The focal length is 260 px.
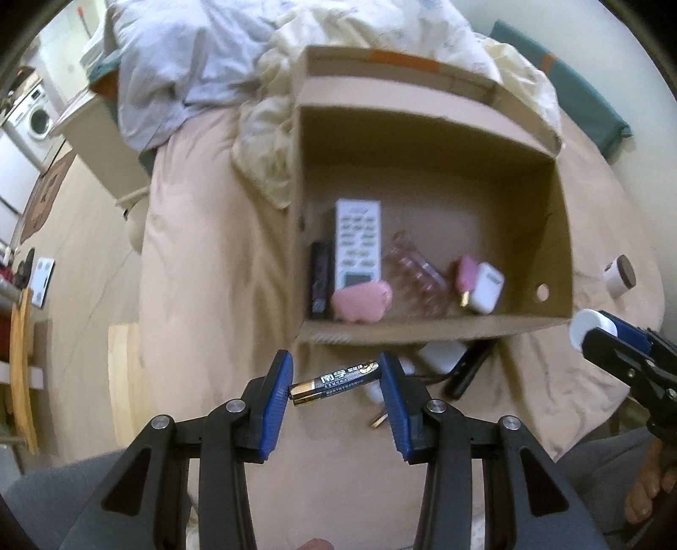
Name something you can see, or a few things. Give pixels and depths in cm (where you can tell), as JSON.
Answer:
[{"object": "battery", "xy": [334, 383], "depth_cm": 10.9}, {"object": "bed", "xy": [191, 296], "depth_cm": 26.2}, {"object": "remote", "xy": [358, 250], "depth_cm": 25.5}, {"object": "open box", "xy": [432, 330]}]

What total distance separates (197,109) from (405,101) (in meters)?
0.411

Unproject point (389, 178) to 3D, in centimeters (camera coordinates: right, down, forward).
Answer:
(6.2, -12.6, 27.8)

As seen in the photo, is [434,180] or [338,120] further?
[434,180]

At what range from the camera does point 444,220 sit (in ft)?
0.922

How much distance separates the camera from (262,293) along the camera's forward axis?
0.876 ft

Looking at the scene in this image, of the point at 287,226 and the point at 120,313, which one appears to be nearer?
the point at 287,226

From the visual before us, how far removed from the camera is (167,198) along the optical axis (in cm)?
30.5

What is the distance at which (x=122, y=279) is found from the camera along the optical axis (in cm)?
74.2

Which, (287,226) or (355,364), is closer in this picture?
(355,364)

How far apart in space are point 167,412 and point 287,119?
0.380 meters

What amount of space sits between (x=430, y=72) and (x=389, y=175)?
194 millimetres

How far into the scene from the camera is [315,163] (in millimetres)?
270

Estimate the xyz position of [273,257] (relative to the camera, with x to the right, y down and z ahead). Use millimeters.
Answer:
(-69, -34, 281)

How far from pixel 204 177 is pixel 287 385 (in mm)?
334

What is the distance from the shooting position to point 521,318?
236 millimetres

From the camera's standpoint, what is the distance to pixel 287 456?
21.3cm

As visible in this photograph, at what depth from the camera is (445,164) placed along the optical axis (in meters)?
0.258
